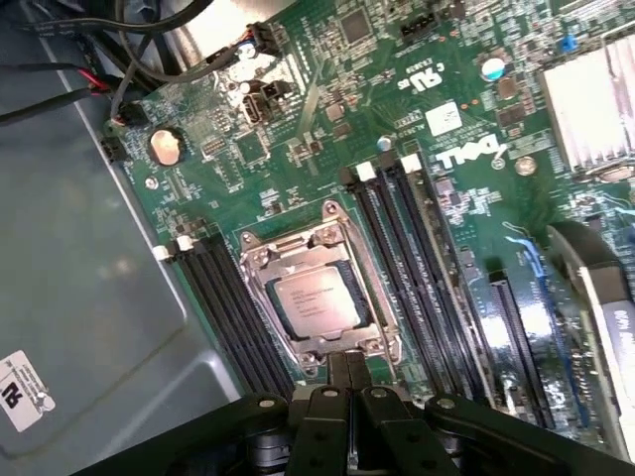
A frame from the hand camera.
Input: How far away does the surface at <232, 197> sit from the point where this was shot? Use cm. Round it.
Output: 23 centimetres
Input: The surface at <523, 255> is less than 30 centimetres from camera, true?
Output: Yes
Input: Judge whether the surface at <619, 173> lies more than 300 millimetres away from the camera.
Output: No
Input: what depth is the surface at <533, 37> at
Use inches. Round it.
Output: 6 inches
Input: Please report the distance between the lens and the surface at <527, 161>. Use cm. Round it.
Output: 17 centimetres
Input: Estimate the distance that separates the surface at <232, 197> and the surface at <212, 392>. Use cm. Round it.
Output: 14 centimetres
